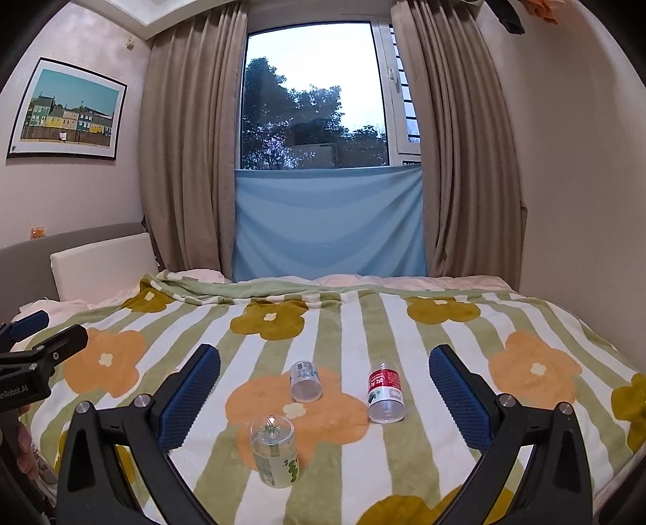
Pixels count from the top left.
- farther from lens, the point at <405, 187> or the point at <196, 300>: the point at <405, 187>
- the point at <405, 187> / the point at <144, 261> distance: 1287 millimetres
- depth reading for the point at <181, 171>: 946 millimetres
